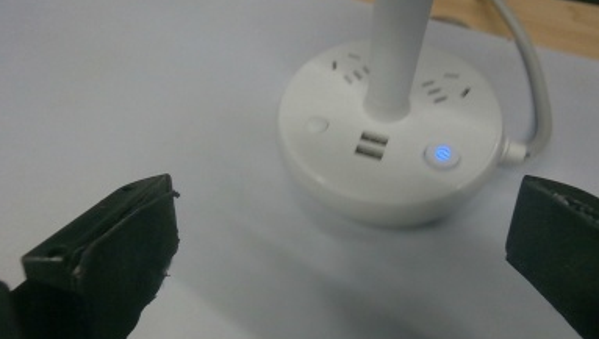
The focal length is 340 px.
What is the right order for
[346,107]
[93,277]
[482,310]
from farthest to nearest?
[346,107] > [482,310] > [93,277]

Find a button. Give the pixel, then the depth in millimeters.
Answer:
[443,153], 159 millimeters

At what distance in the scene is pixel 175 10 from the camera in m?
0.300

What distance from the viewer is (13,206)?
20.6 centimetres

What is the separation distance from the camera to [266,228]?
0.182m

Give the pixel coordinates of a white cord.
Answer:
(534, 67)

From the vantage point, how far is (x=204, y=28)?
281 millimetres

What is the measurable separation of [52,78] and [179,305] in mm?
216

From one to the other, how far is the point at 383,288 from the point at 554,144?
0.436ft

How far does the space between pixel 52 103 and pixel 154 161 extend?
0.352 ft

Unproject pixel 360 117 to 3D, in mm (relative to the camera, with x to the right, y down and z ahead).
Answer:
(32, -27, 177)

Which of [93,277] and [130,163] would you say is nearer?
[93,277]

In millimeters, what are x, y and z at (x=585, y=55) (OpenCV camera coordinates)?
(221, -88, 256)

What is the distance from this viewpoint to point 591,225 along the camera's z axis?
6.5 cm

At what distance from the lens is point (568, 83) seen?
0.215 m

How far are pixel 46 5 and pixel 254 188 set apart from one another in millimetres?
302

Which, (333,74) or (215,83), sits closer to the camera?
(333,74)

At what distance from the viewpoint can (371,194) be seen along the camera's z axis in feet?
0.504

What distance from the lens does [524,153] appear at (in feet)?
0.549
